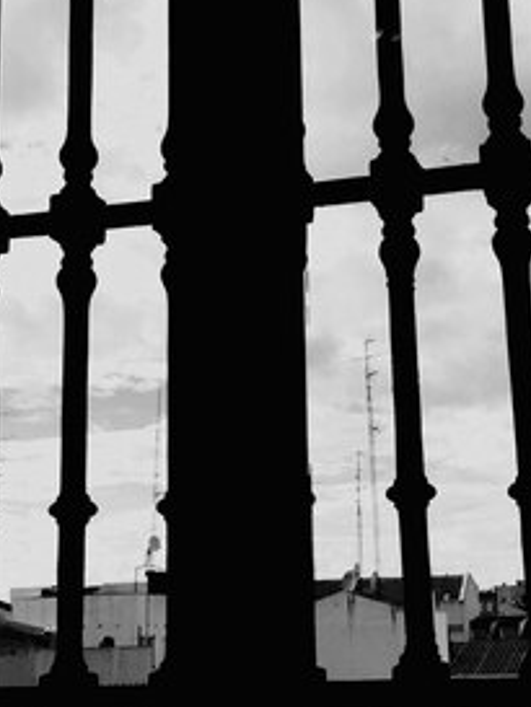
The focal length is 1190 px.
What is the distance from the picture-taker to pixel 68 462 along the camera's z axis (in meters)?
2.49

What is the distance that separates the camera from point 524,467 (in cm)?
227

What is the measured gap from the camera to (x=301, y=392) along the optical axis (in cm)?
238

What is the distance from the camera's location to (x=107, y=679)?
19.8 metres

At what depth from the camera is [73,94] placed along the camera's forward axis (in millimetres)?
2653

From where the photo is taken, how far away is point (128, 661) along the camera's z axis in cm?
2087

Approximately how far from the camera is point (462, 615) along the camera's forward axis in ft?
116

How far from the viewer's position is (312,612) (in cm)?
232
